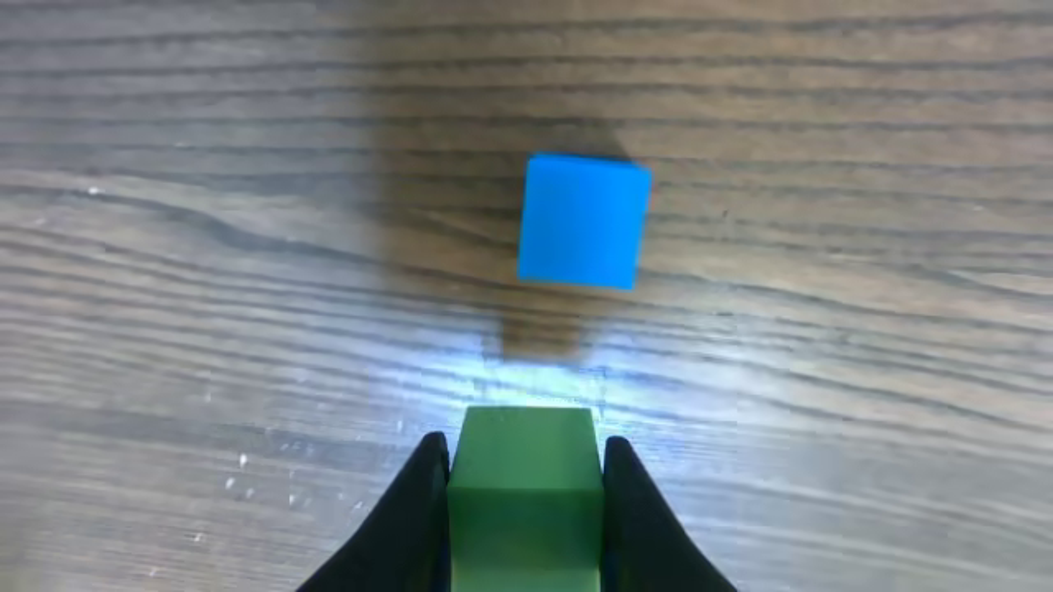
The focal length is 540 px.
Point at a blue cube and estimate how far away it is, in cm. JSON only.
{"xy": [586, 221], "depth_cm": 11.8}
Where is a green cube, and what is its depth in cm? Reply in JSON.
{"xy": [527, 513], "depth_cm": 8.3}
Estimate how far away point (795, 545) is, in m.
0.169
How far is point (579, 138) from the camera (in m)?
0.136
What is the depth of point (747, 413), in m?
0.156
